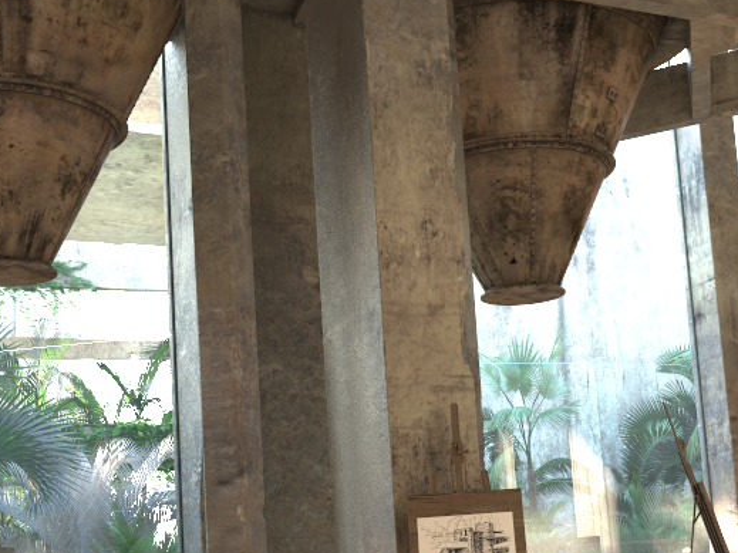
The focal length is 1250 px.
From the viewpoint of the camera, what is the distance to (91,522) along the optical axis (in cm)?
4235

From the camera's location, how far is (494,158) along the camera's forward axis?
11.5 meters

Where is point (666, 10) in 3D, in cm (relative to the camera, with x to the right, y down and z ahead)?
(255, -227, 1080)

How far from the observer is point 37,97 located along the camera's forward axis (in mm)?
9771

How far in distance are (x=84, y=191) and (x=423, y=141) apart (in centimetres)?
329

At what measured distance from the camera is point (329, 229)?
897 centimetres

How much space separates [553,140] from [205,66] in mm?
3389

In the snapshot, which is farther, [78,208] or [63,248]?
[63,248]

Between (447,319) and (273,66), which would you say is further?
(273,66)

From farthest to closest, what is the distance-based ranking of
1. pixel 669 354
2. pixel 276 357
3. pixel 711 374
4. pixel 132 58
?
pixel 669 354, pixel 711 374, pixel 276 357, pixel 132 58

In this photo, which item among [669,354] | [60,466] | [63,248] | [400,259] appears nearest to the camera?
[400,259]

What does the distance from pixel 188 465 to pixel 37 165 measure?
10.5 feet

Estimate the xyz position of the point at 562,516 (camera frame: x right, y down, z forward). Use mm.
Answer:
(8733, 10854, 55400)

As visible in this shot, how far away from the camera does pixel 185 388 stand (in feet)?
38.5

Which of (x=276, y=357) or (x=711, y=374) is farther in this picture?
(x=711, y=374)

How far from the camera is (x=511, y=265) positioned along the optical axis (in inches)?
459

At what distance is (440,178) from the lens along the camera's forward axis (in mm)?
8423

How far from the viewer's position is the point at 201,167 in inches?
374

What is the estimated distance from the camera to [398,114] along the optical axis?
8.42 meters

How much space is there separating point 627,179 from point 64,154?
53049 mm

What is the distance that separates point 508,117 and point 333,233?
3.10 metres

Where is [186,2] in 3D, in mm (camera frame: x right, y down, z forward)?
(-1359, -2053, 9838)

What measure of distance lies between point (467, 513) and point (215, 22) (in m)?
4.38
